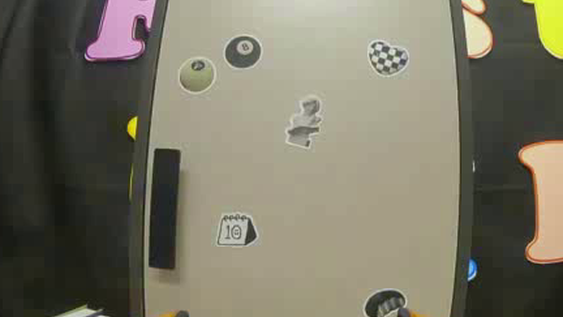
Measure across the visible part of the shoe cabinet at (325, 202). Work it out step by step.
True size ~ 37.3 cm
Opposite edges: (138, 196), (468, 208)
Apparent size = sqrt((468 - 138)**2 + (208 - 196)**2) = 330 px
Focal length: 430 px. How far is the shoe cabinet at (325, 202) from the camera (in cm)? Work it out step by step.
Distance from the camera = focal length * true size / apparent size = 430 * 37.3 / 330 = 48.6 cm
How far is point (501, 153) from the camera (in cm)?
87.5
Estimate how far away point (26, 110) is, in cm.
92.8
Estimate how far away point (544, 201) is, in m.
0.84
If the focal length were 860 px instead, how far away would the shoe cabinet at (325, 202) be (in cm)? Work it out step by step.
Distance from the camera = focal length * true size / apparent size = 860 * 37.3 / 330 = 97.2 cm
